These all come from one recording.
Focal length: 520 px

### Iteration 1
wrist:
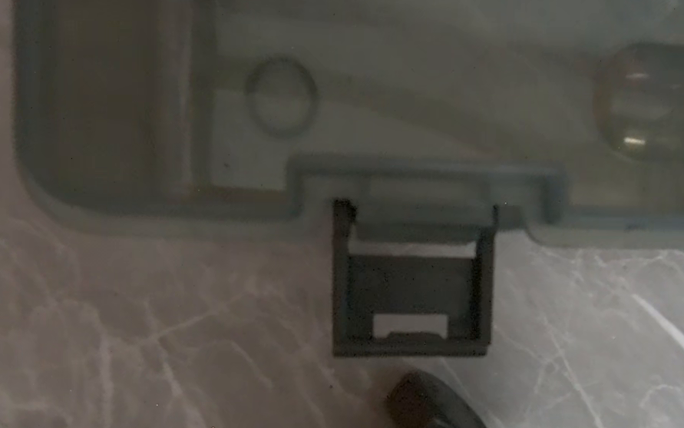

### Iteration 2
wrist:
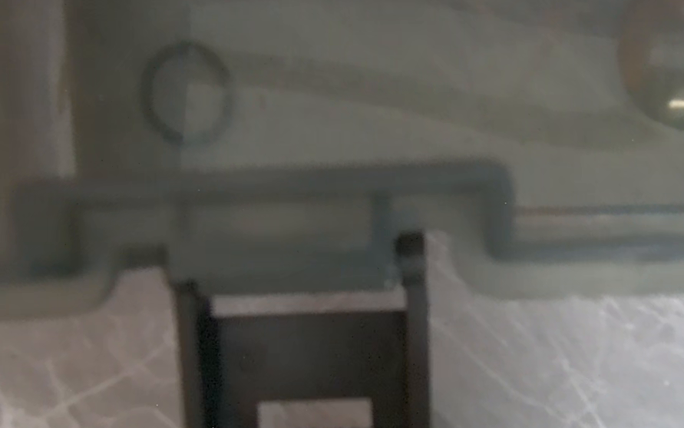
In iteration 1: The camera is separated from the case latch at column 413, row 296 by 8 cm.
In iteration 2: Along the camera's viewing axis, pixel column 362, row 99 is 9 cm out.
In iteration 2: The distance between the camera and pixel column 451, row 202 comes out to 4 cm.
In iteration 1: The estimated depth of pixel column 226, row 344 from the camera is 12 cm.
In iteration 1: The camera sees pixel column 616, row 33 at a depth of 12 cm.
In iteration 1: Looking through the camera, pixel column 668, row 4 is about 12 cm away.
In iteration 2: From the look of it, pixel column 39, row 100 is 10 cm from the camera.
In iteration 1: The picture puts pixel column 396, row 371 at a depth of 12 cm.
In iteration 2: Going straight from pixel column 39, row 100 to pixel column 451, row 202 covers 8 cm.
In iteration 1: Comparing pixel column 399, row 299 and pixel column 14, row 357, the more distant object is pixel column 14, row 357.
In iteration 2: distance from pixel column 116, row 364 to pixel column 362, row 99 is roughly 6 cm
